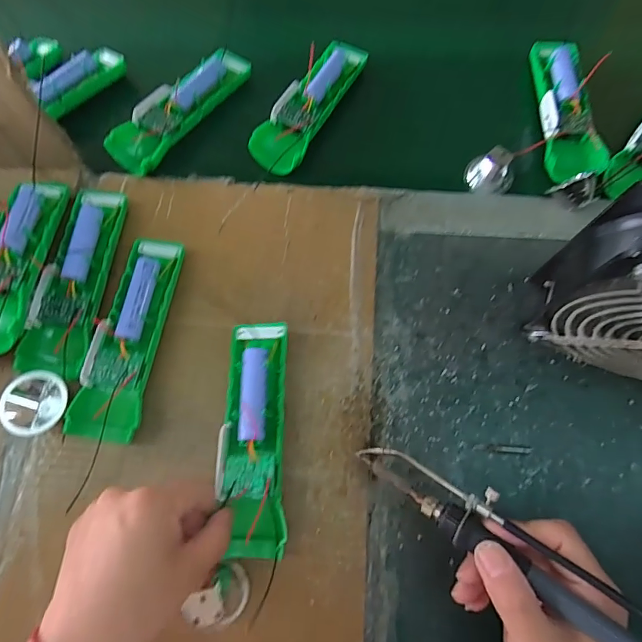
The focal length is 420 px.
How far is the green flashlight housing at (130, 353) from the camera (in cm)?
32.7
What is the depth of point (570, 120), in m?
0.38
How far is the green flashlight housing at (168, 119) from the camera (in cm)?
41.2
